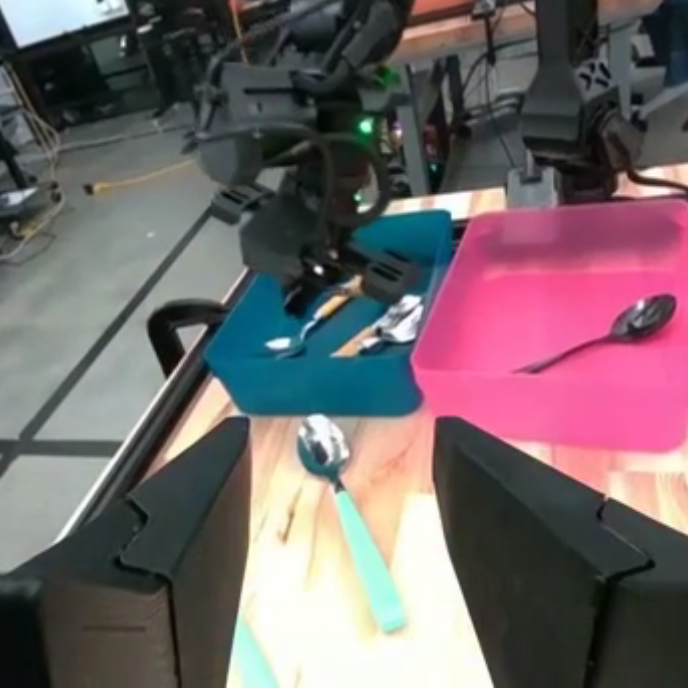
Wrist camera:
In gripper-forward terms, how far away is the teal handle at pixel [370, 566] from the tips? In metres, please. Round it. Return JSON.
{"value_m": 0.24}
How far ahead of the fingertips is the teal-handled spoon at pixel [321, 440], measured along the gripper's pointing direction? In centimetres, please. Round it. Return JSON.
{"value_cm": 35}
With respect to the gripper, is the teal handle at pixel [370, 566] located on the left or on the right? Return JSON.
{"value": "right"}
